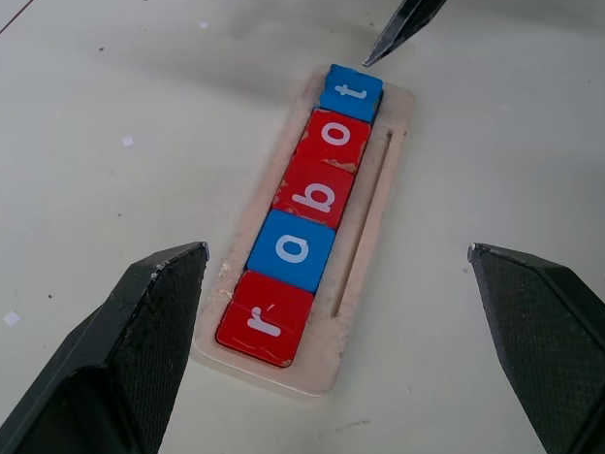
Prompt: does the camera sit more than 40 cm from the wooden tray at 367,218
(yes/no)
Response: no

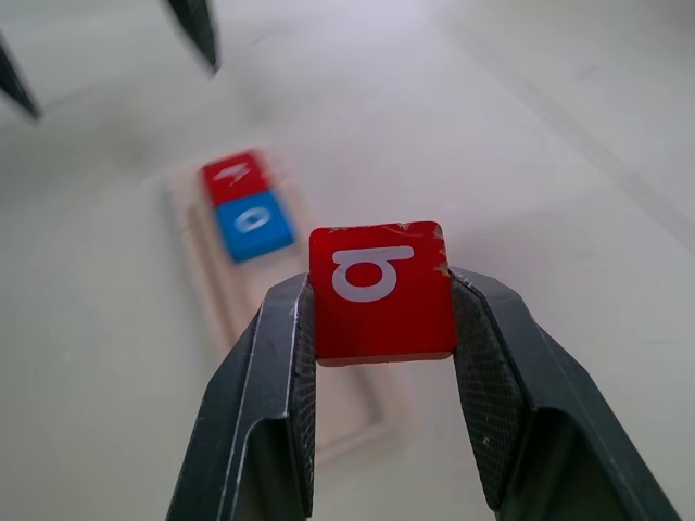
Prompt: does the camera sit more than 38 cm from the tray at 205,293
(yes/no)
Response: no

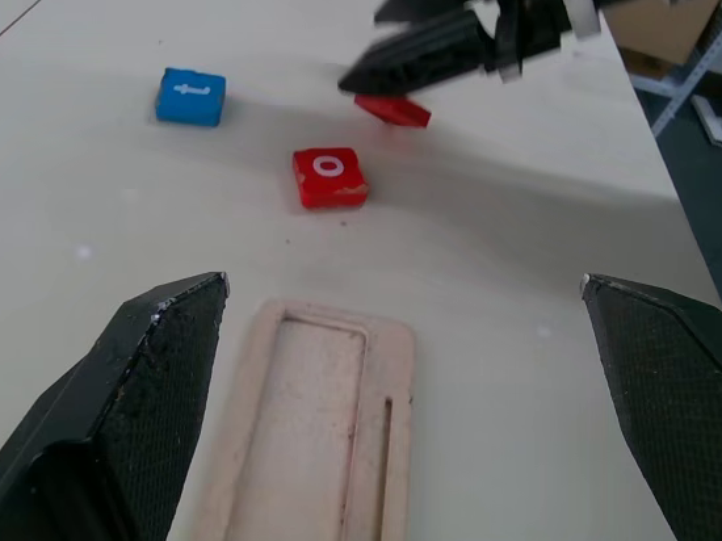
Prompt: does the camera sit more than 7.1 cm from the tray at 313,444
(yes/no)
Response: yes

